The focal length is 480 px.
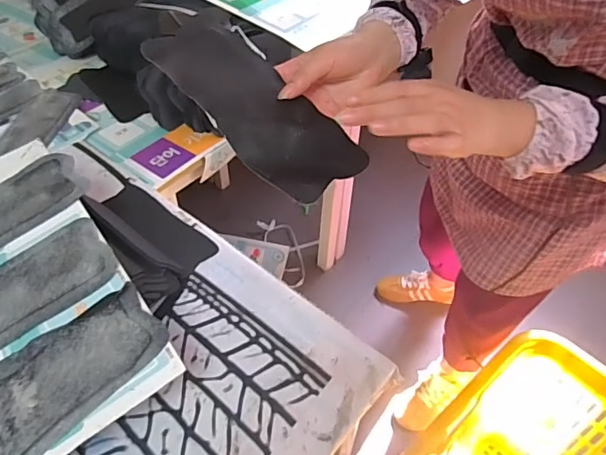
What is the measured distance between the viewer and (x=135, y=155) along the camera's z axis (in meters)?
0.771

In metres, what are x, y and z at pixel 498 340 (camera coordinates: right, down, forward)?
(0.406, 0.234, 1.065)

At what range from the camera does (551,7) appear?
1.667ft

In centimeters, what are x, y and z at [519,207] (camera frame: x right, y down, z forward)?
(34.4, -3.3, 80.8)

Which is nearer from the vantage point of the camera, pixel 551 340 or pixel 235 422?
pixel 235 422

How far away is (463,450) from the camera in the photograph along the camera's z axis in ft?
4.082

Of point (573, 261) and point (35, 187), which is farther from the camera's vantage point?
point (573, 261)

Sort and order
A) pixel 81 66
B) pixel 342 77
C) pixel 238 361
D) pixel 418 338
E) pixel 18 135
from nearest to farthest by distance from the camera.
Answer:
pixel 342 77
pixel 238 361
pixel 18 135
pixel 81 66
pixel 418 338

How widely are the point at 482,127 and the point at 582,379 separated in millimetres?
773

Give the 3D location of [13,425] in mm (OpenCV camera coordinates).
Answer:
(-242, 164, 388)

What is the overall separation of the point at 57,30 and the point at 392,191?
1134 millimetres

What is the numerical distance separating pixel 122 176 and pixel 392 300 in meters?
1.015

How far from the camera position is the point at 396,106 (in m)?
0.397

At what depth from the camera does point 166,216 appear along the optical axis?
66.2cm

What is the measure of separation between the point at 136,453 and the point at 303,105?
0.369 metres

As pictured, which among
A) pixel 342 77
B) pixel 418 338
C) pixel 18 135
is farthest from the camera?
pixel 418 338

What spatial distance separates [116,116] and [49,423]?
1.990ft

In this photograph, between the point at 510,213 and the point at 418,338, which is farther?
the point at 418,338

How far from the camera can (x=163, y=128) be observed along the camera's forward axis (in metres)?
0.812

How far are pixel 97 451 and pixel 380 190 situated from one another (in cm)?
136.5

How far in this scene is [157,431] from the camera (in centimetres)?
47.0

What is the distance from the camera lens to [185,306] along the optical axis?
0.568 m

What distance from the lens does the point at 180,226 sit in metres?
0.650
